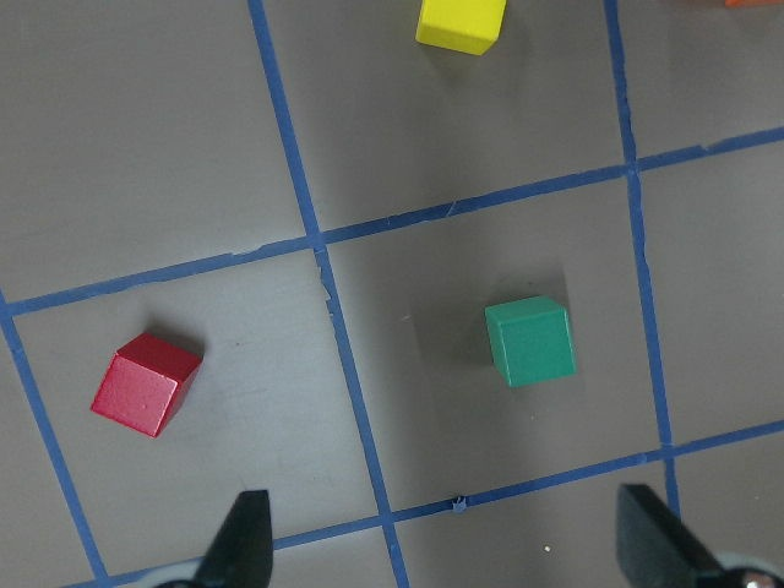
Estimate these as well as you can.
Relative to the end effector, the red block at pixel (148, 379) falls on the left.
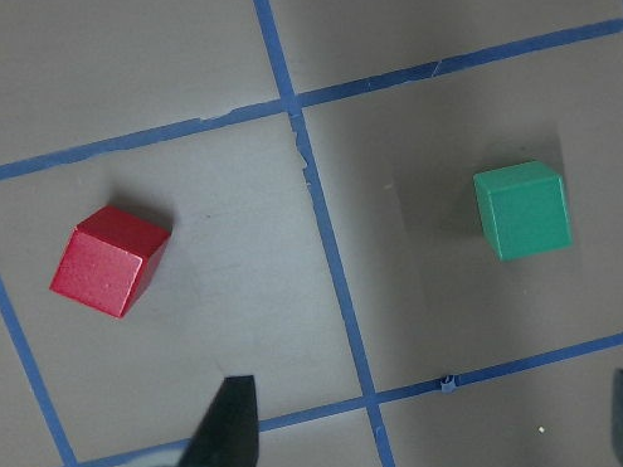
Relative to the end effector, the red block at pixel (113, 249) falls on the left.
